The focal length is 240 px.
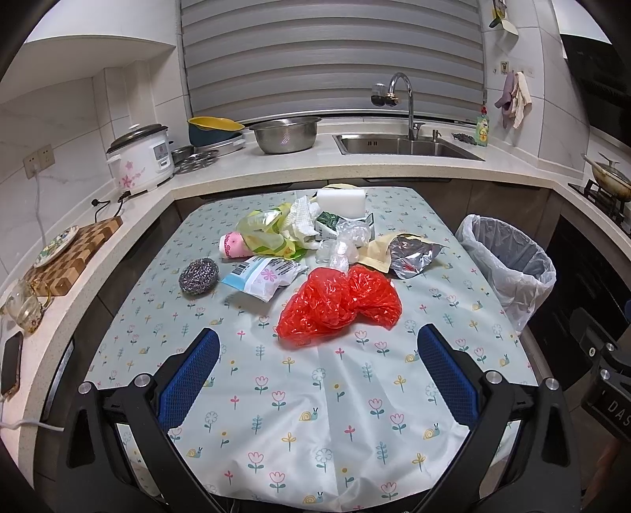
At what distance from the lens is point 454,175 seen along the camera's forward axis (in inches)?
26.02

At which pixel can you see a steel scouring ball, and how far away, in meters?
[199, 274], 0.363 meters

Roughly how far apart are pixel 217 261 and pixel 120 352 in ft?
0.857

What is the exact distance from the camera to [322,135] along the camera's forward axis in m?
1.074

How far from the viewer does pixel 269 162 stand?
2.434ft

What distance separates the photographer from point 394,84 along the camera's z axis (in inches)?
29.12

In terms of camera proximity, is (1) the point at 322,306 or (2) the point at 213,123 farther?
(2) the point at 213,123

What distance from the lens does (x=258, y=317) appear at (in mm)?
335

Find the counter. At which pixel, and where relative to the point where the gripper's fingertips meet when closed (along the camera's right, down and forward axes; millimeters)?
(315, 426), offset (-1, 140, 75)

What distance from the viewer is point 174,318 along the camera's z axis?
0.340 metres

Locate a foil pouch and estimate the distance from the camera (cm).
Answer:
[413,257], 36.5 cm

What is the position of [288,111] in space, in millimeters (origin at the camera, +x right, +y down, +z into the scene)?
(-145, -738, 1075)

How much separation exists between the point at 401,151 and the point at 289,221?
3.020 feet

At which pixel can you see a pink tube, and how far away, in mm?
(231, 245), 431 mm

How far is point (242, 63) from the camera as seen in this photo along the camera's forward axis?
88.9 centimetres

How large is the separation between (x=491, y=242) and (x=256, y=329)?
58.5 centimetres

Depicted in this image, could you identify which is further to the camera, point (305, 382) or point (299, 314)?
point (299, 314)

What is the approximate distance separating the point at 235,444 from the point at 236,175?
67.1cm

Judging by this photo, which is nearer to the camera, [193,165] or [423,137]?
[193,165]

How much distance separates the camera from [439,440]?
0.172 metres

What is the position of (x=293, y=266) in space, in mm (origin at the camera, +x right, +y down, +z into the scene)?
(-38, 16, 392)
